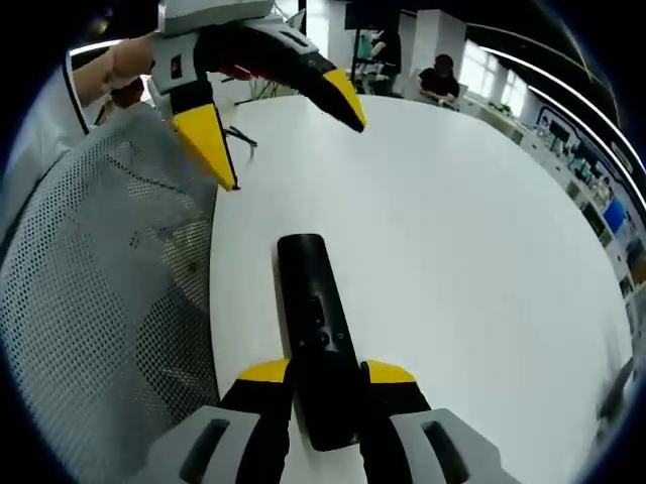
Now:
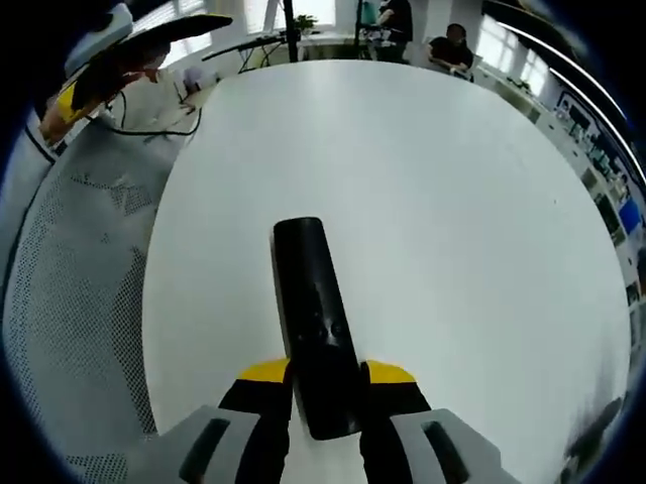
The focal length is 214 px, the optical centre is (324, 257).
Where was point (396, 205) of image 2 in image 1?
[456, 227]
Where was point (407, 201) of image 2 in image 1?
[461, 223]
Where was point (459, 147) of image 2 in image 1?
[479, 178]
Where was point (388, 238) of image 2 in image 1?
[459, 252]
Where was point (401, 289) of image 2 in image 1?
[478, 290]
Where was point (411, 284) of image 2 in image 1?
[482, 286]
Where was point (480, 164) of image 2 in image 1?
[497, 192]
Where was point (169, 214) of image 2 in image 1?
[232, 226]
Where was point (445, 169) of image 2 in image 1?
[476, 198]
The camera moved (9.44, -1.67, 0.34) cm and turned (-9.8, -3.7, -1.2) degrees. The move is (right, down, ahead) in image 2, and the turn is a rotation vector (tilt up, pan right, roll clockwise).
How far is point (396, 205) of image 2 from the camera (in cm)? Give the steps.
Match in image 1: (456, 227)
Lens distortion: too large to triangulate
Depth by eye ≈ 18.1 cm
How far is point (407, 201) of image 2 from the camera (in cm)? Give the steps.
Match in image 1: (461, 223)
Lens distortion: too large to triangulate
Depth by eye ≈ 18.3 cm
